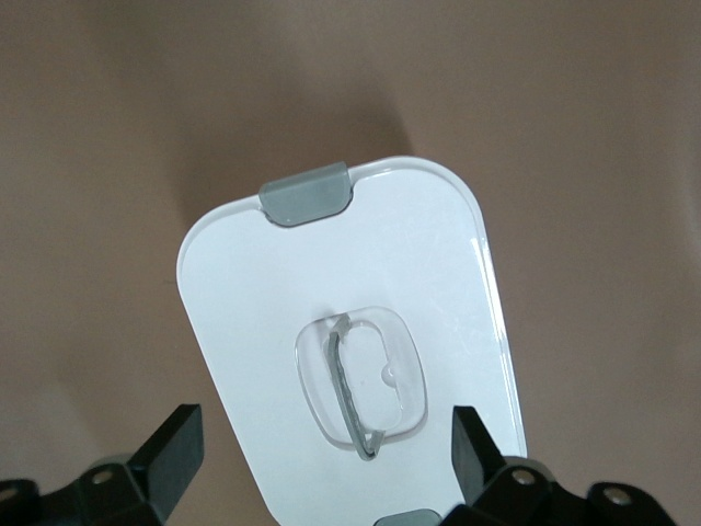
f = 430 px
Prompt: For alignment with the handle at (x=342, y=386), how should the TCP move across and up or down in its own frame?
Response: 0.1 cm to the right / 4.4 cm down

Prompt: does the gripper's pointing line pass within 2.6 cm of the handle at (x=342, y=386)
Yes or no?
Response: no

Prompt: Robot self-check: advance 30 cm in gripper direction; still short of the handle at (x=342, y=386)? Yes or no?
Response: no

